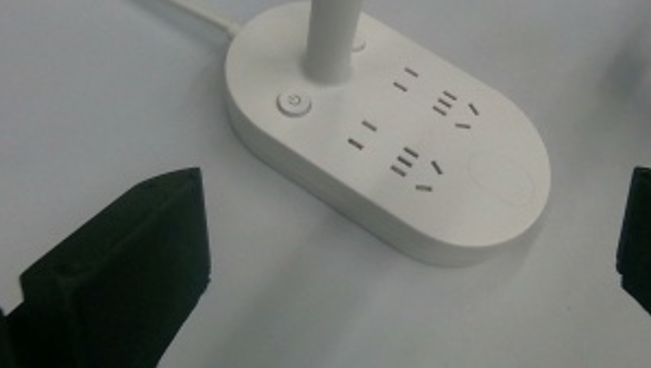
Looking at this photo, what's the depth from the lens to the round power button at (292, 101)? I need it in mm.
About 230 millimetres from the camera.
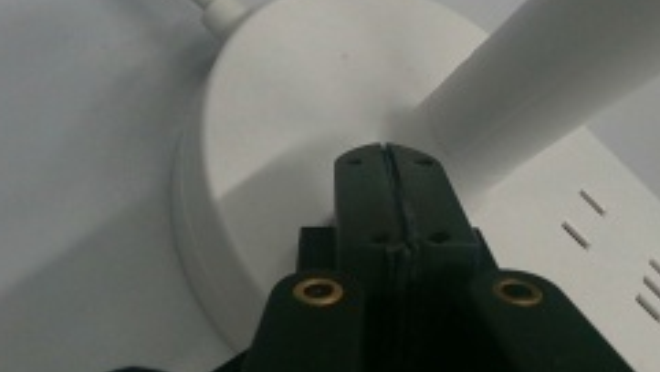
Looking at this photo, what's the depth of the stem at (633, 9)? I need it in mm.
About 79 millimetres from the camera.
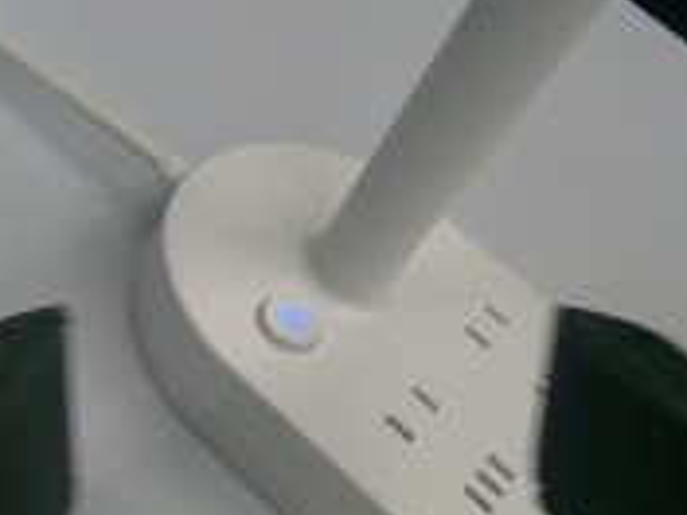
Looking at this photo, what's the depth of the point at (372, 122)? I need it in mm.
About 334 millimetres from the camera.
